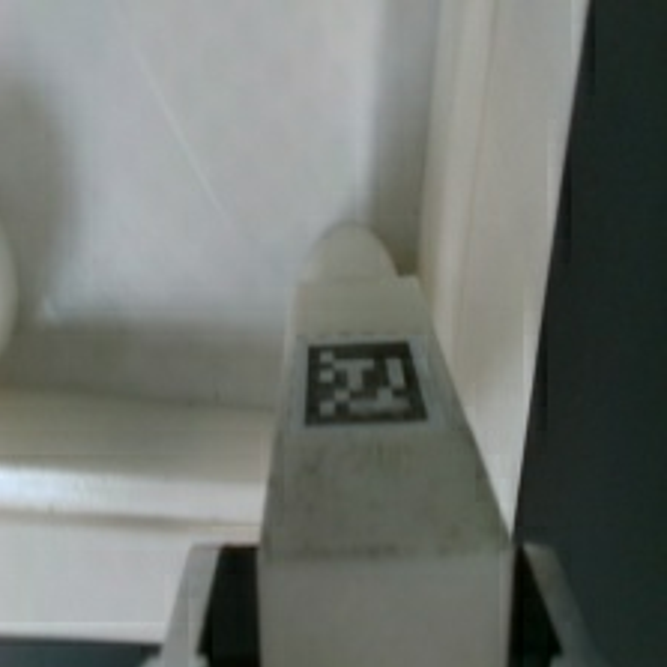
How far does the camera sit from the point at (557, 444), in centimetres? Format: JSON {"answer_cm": 15.7}
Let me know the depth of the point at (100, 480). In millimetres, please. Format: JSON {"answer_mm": 124}
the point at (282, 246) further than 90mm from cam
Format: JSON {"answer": true}
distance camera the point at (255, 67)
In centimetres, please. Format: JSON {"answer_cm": 13.0}
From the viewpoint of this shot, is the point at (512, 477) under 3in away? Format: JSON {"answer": false}
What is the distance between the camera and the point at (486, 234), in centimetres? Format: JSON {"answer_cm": 11.4}
